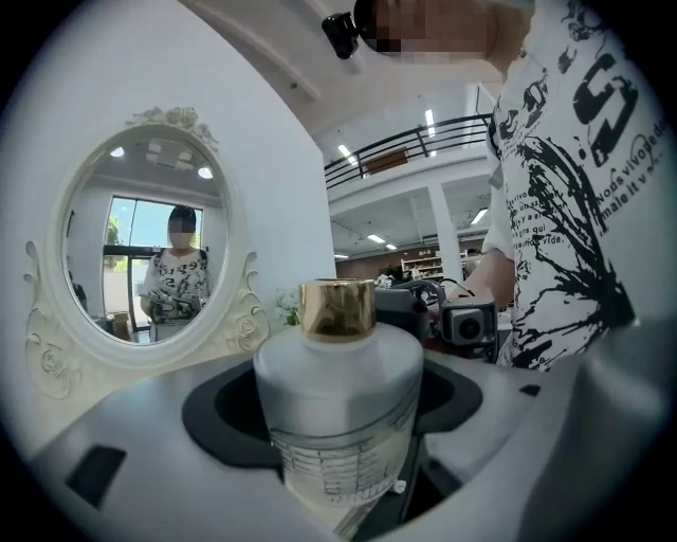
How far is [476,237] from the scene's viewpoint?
3.979 m

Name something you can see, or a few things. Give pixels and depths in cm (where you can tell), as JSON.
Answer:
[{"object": "gold cap", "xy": [336, 310], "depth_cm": 7.5}, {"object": "small frosted bottle", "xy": [340, 408]}]

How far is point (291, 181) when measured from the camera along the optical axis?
2.408 ft

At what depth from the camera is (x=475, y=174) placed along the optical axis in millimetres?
1863

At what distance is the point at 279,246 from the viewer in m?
0.608

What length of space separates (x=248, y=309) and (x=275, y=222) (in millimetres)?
353

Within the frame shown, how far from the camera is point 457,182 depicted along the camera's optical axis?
2.109m

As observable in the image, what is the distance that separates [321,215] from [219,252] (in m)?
0.684

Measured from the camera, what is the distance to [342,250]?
5.337 meters

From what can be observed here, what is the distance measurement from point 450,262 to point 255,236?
8.367 ft

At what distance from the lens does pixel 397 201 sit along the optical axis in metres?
2.966

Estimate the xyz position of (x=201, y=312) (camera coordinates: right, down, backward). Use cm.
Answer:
(-36.1, 11.0, -33.5)

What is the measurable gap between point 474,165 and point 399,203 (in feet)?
5.265

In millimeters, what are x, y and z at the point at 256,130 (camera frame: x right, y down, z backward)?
(-367, -622, -525)

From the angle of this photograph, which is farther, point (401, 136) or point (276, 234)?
point (401, 136)

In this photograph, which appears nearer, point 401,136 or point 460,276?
point 460,276

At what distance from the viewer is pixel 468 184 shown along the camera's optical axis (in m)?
2.200

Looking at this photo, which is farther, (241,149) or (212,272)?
(241,149)
